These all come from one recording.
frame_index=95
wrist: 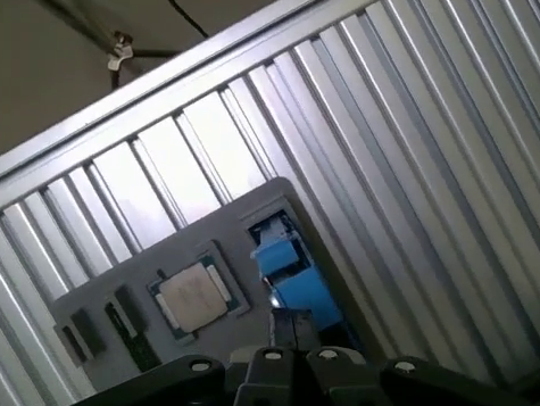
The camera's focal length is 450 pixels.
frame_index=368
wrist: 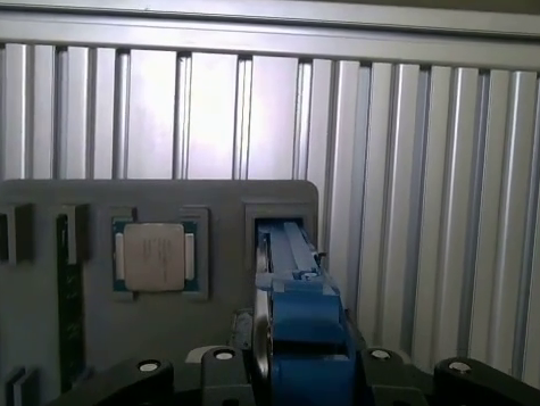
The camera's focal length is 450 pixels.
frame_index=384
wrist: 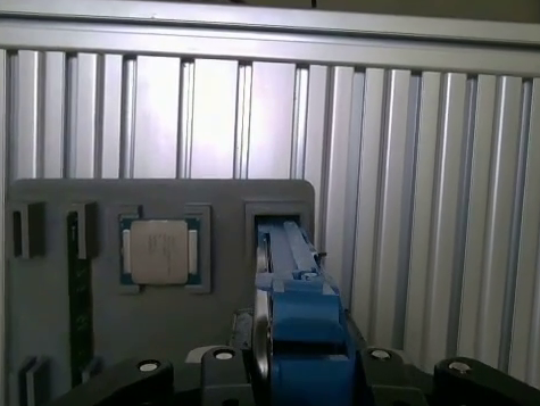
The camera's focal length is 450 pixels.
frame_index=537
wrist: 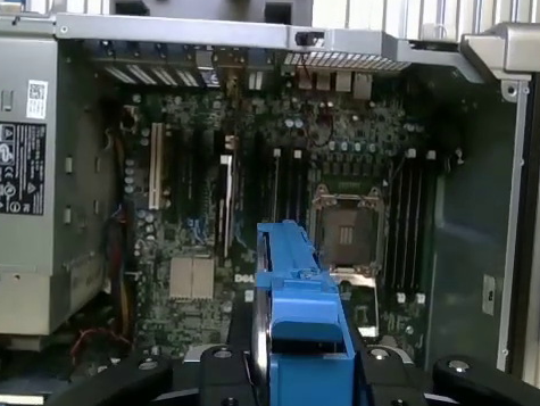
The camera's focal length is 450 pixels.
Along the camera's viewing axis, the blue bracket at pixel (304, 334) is 115 millimeters out.
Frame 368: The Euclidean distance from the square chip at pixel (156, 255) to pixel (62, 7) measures 165 millimeters.
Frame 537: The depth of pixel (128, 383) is 100 millimeters.
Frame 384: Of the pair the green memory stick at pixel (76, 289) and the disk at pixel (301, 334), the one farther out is the green memory stick.
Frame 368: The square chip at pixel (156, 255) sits 272 millimeters from the camera.
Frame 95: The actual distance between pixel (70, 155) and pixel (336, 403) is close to 303 millimeters.
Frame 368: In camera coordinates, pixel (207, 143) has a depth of 289 millimeters.
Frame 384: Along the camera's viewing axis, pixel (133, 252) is 288 millimeters out.
